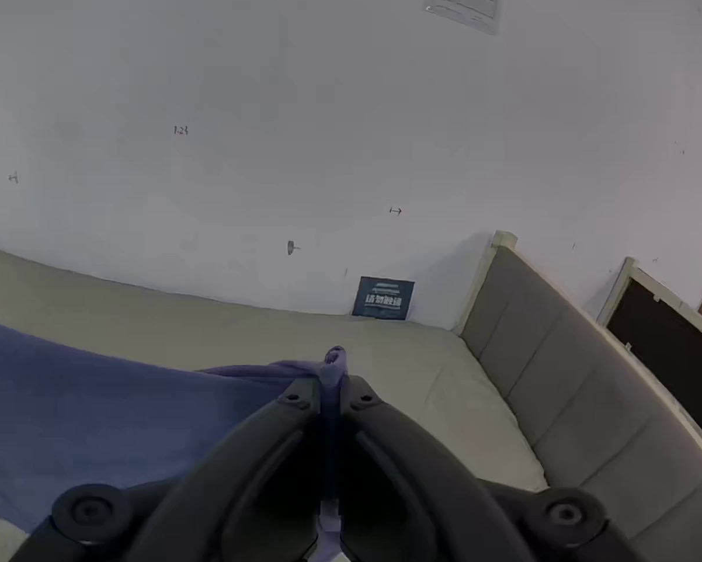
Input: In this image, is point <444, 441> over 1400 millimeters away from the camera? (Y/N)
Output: N.
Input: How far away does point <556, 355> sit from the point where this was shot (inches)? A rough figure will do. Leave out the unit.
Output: 25
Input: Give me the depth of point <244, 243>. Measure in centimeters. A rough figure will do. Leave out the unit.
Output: 89
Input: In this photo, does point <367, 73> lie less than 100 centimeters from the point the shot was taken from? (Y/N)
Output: Y.
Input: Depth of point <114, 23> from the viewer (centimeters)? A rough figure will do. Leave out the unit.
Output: 52
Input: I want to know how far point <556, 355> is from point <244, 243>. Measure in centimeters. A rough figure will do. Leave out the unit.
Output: 83
